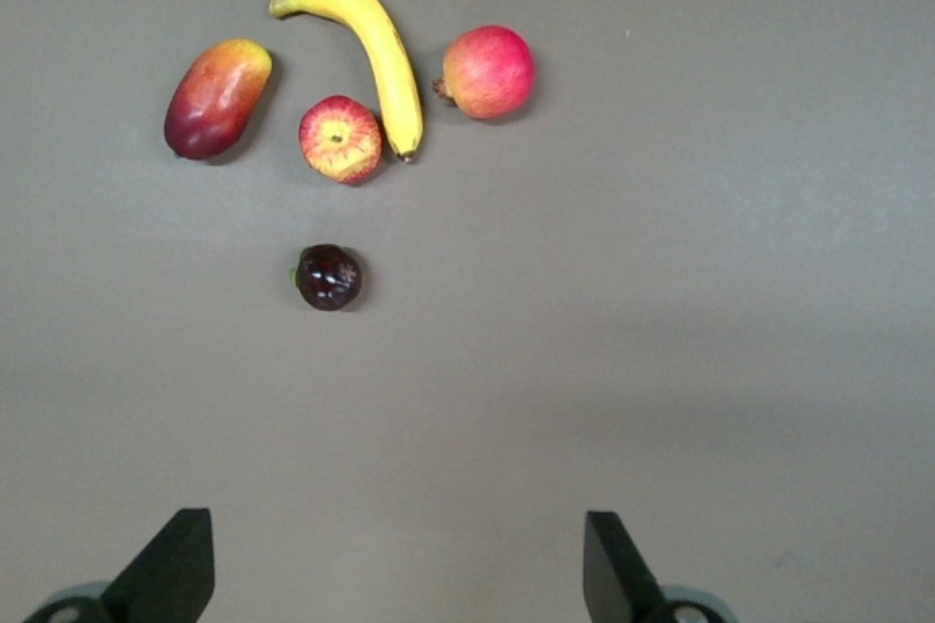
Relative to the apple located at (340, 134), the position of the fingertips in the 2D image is lower.
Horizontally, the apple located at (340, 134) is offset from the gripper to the left.
